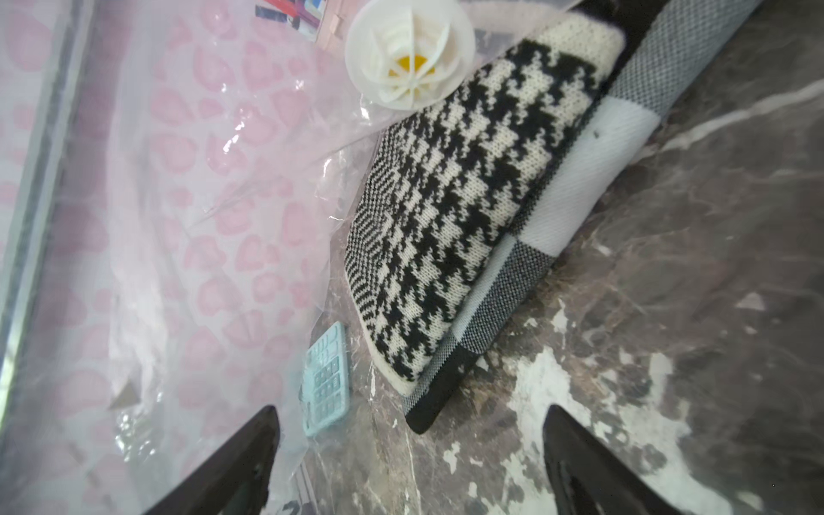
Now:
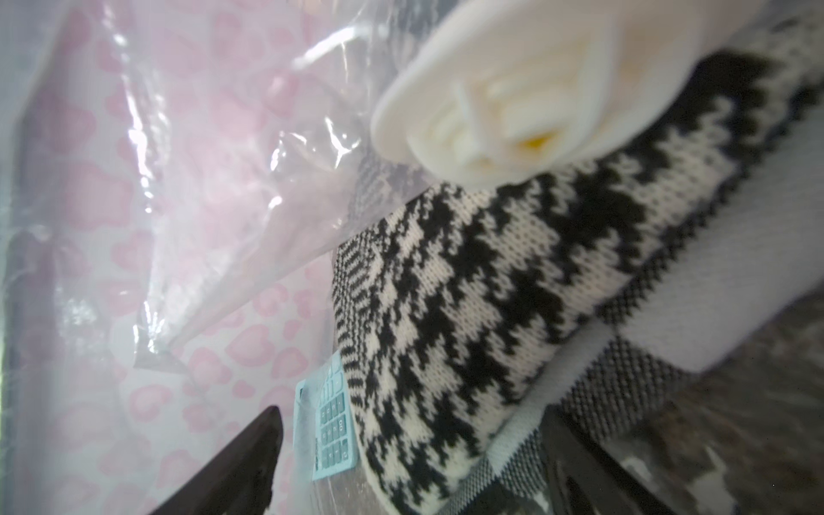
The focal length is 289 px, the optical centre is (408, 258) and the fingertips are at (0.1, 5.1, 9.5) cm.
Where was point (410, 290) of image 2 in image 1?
[412, 228]
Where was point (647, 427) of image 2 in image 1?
[536, 298]
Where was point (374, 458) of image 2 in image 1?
[382, 343]
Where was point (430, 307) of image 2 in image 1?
[424, 234]
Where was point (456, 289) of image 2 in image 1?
[439, 221]
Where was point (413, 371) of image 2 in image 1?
[412, 273]
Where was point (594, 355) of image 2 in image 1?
[508, 253]
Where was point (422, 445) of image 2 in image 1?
[416, 319]
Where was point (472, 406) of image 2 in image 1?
[446, 286]
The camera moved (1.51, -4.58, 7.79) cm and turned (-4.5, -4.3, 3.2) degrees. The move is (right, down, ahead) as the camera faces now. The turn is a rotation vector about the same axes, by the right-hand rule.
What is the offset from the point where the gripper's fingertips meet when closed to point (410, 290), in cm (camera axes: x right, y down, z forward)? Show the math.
Same point in image 1: (412, 228)
Lens distortion: small
Without the rotation = (412, 228) rotated by (4.5, 4.3, -3.2) degrees = (432, 204)
Shift in y = 204 - 290 = -86 px
Pixels from centre = 204 - 258 = -54 px
Depth = (focal length * move down - pixels from centre * move ahead) / shift = (289 * (-4.58) - (-54) * 7.79) / (-86) = (-1323.62 - (-420.66)) / (-86) = -902.96 / (-86) = 10.5 cm
Right of the camera = (x - centre x) * depth / focal length = (410 - 408) * 10.5 / 289 = 0.1 cm
Down from the camera = (y - centre y) * depth / focal length = (290 - 258) * 10.5 / 289 = 1.2 cm
Offset = (right, down, depth) - fingertips = (0.1, 1.2, 10.5) - (0.1, 5.1, 9.5) = (0.0, -3.9, 1.0) cm
Between the fingers? no
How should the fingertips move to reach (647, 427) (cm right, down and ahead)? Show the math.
Same point in image 1: (536, 298)
Lens distortion: small
Without the rotation = (536, 298) rotated by (4.5, 4.3, -3.2) degrees = (563, 268)
Shift in y = 268 - 427 = -159 px
Pixels from centre = 268 - 258 = 10 px
Depth = (focal length * move down - pixels from centre * move ahead) / shift = (289 * (-4.58) - 10 * 7.79) / (-159) = (-1323.62 - 77.9) / (-159) = -1401.52 / (-159) = 8.8 cm
Right of the camera: about 7.3 cm
Down from the camera: about 4.8 cm
Offset = (right, down, depth) - fingertips = (7.3, 4.8, 8.8) - (0.1, 5.1, 9.5) = (7.2, -0.3, -0.7) cm
Between the fingers? no
